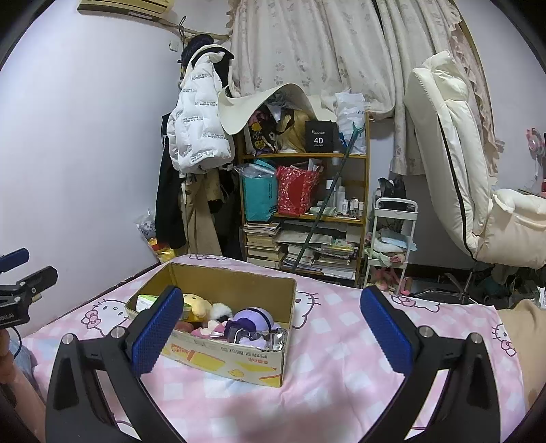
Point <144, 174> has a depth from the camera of 44.8 inches.
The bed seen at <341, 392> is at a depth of 8.7 inches.
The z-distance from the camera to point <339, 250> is 42.5 inches.
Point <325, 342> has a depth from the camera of 12.6 inches.
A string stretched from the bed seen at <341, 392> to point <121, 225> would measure 52.4 inches.
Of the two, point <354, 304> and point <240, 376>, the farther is point <354, 304>.
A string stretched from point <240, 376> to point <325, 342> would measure 6.3 inches.
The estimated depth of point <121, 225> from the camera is 41.3 inches.
